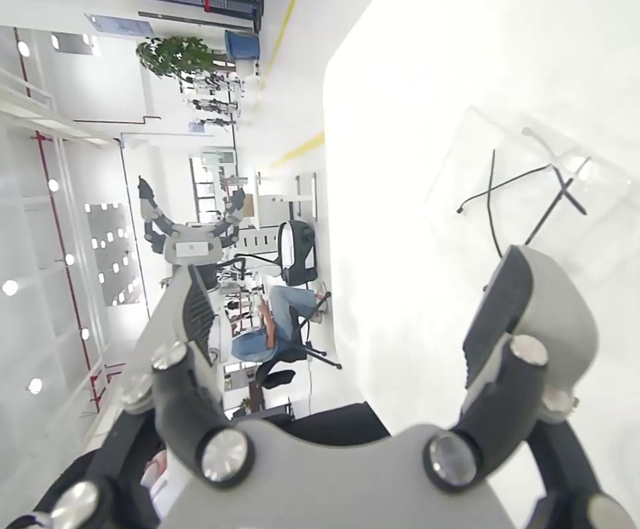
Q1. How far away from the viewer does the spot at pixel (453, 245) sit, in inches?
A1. 10.4

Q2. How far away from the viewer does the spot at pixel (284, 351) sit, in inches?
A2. 111.6

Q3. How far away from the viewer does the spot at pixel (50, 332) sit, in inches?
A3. 213.8

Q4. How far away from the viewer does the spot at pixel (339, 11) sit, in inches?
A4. 77.0

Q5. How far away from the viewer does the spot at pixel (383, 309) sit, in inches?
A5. 16.5

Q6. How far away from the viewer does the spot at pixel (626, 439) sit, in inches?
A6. 6.1

